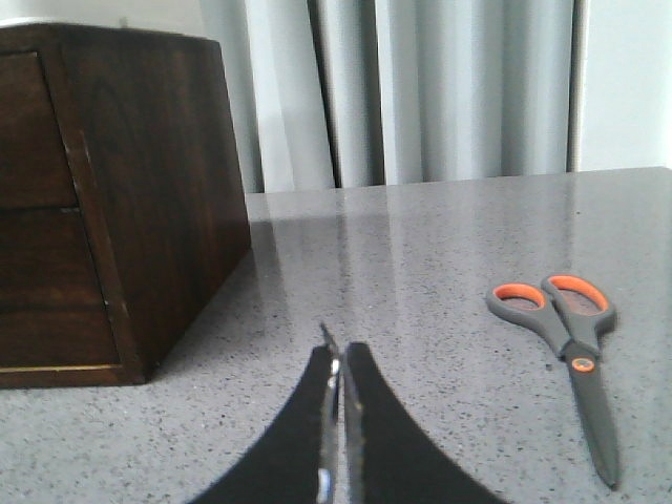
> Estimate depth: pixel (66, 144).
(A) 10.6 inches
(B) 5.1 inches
A
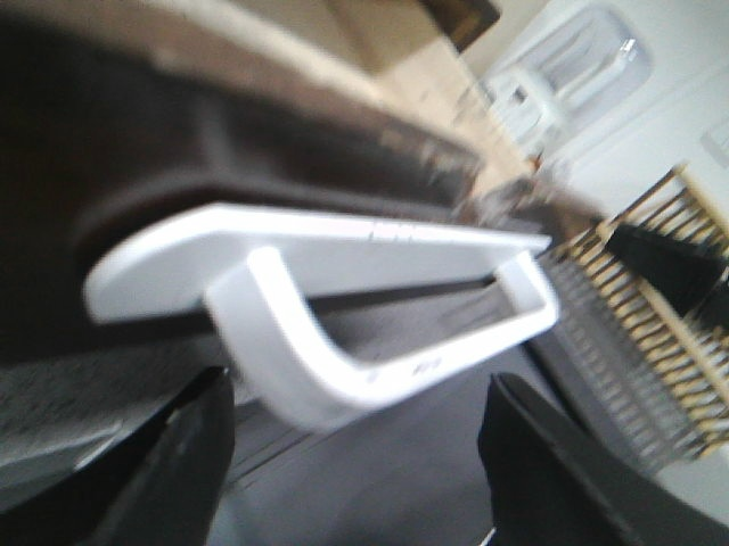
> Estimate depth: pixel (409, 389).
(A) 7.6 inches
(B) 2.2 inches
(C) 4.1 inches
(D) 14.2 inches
C
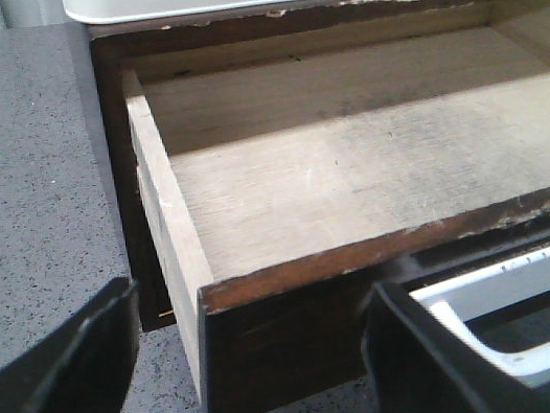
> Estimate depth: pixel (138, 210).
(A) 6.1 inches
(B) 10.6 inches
B
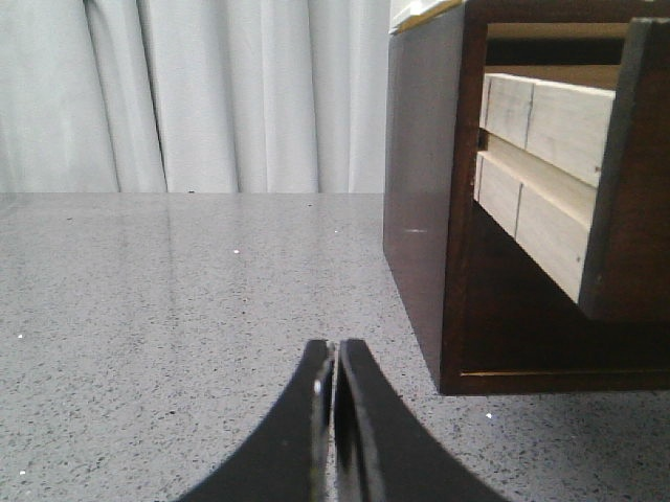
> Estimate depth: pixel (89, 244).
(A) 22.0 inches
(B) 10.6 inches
A
